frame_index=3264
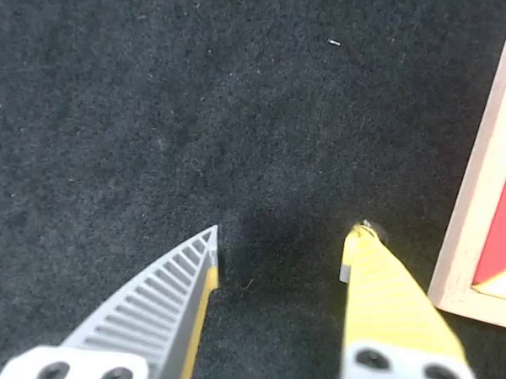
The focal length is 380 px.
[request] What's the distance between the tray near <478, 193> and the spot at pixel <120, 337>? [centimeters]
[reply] roughly 12.4 centimetres
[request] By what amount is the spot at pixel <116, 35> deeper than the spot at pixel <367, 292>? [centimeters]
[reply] About 3.3 centimetres further away.
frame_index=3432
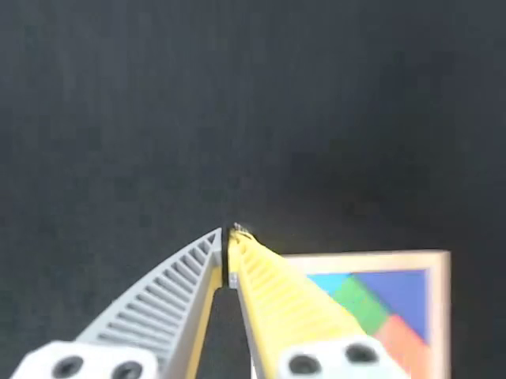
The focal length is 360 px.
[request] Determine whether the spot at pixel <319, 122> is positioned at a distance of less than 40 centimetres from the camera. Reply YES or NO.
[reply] YES
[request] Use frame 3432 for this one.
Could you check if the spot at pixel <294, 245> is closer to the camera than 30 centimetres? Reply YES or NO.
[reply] YES
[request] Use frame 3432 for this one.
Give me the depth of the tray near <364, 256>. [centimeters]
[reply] Looks like 20.4 centimetres.
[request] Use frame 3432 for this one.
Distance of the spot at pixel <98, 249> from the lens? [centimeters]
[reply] Somewhere near 20.3 centimetres.
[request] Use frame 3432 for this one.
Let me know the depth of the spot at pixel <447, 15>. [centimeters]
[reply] Approximately 20.2 centimetres.
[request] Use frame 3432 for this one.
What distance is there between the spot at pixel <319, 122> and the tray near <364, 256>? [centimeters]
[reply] About 7.9 centimetres, straight-line.
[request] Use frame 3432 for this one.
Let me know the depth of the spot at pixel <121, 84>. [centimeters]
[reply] I'd say 19.8 centimetres.
